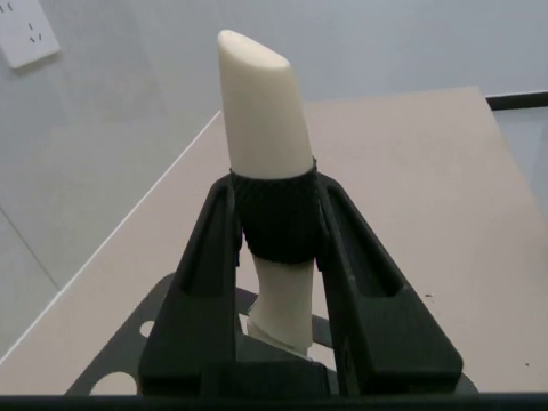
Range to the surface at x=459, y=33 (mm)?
roughly 1889 millimeters
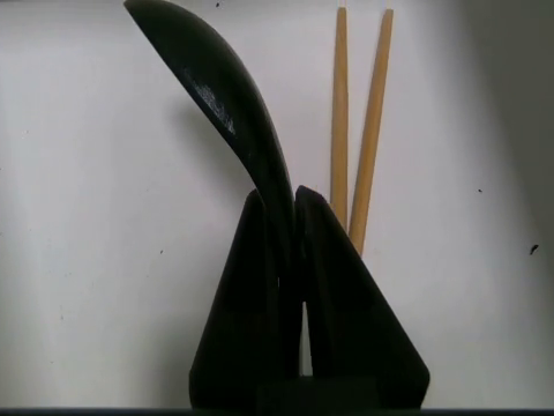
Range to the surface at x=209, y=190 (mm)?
roughly 158 millimeters
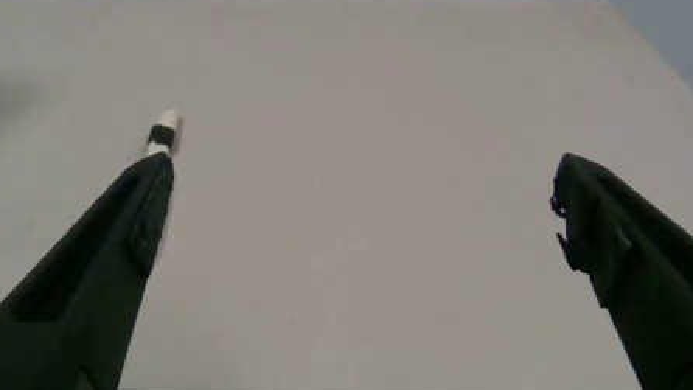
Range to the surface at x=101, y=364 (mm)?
roughly 81 millimeters
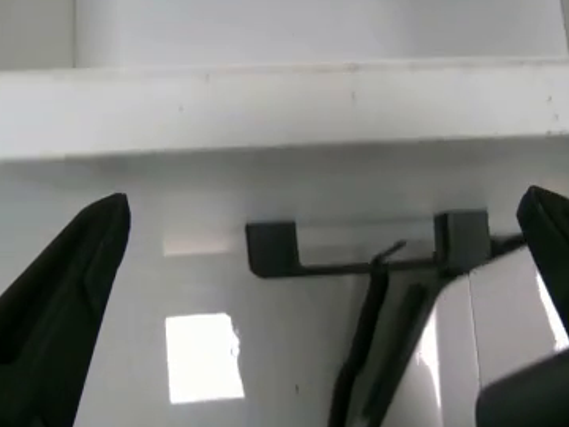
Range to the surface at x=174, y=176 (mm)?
roughly 138 millimeters
